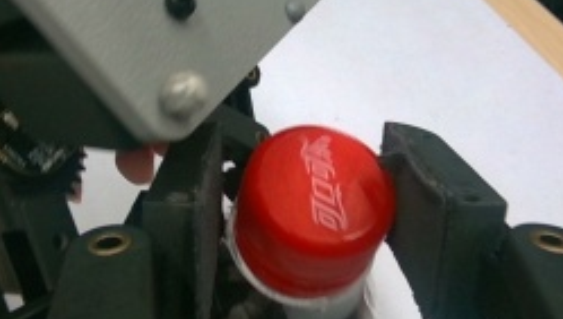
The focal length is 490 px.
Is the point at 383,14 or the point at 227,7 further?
the point at 383,14

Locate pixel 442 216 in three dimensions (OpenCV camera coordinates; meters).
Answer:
(0.028, 0.010, 0.089)

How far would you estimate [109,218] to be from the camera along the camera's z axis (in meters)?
0.290

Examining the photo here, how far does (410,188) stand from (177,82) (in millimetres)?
63

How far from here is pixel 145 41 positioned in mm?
54

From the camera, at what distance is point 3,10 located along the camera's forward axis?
0.195ft

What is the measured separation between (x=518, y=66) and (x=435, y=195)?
403 mm

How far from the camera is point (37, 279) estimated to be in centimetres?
9.1

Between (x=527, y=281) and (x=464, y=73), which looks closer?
(x=527, y=281)

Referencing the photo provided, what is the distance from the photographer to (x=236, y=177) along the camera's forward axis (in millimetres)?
160

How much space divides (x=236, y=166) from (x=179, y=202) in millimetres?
75

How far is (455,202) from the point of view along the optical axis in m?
0.087

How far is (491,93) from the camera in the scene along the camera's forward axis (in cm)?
41.3

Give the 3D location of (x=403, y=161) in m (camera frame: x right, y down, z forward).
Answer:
(0.026, 0.000, 0.106)

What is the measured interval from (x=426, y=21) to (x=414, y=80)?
8.2cm

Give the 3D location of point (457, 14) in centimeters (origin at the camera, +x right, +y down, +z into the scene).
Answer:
(16.7, -13.8, 46.8)

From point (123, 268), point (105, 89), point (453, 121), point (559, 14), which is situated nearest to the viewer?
point (105, 89)

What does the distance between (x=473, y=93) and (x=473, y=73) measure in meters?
0.025

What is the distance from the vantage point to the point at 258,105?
1.180 ft

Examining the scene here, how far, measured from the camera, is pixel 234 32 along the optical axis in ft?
0.211

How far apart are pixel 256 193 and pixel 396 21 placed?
0.385 metres

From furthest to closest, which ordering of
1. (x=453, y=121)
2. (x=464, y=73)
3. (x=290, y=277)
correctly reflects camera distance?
(x=464, y=73) > (x=453, y=121) > (x=290, y=277)
